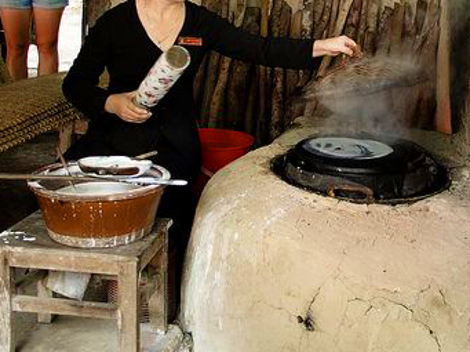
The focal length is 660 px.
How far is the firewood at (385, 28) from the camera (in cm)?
539.1
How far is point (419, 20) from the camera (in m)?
5.328
